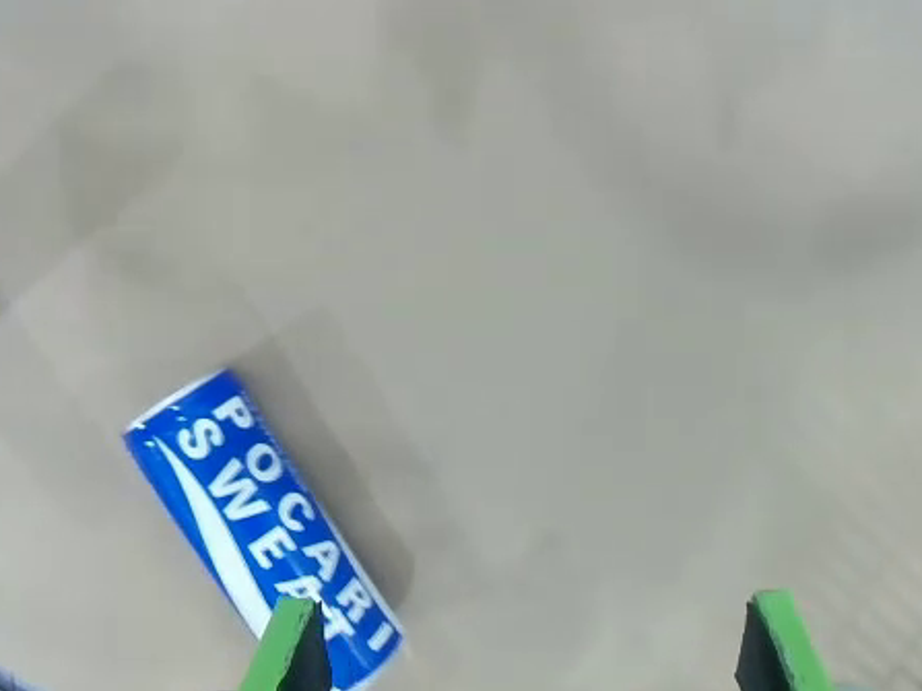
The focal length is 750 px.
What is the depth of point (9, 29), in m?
0.258
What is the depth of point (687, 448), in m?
0.278
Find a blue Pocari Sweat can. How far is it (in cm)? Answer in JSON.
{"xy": [203, 446], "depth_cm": 25.5}
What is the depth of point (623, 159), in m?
0.251
